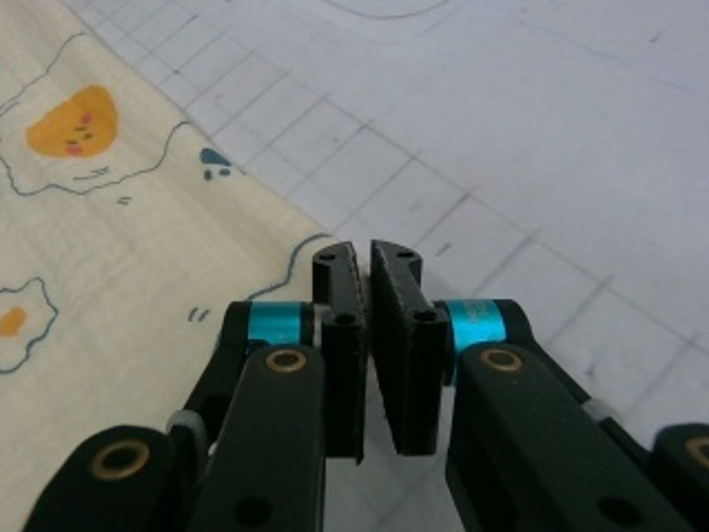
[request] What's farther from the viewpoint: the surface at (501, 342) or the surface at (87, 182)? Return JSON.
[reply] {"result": "surface at (87, 182)"}
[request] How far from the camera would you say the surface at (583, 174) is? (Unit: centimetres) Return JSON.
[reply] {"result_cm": 12.8}
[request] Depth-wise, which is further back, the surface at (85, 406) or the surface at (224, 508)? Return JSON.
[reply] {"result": "surface at (85, 406)"}
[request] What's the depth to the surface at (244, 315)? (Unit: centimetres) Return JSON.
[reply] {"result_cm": 8.4}
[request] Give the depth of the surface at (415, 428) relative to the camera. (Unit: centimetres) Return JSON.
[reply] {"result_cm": 8.0}
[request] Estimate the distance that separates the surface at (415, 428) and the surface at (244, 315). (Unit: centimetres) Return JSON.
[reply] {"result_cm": 3.5}
